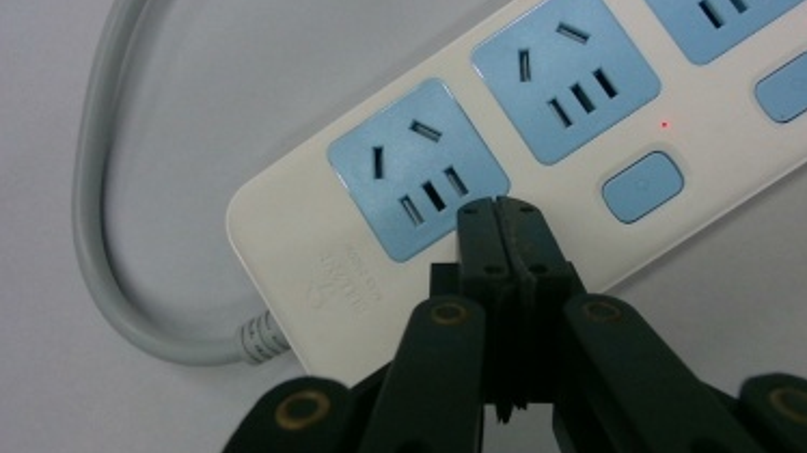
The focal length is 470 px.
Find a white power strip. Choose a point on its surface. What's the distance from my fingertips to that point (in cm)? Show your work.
Where the fingertips would meet: pixel (497, 236), depth ≈ 11.4 cm
White power strip: pixel (685, 63), depth ≈ 10.9 cm
Ahead = object depth − fingertip depth = 10.9 − 11.4 = -0.5 cm
Right of the fingertips ≈ 4.4 cm
Down from the fingertips ≈ -4.1 cm
Straight-line distance = √(ahead² + right² + down²) = √((-0.5)² + 4.4² + (-4.1)²) = 6.0 cm
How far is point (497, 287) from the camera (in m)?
0.075
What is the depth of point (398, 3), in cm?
14.7
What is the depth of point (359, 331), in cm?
11.3
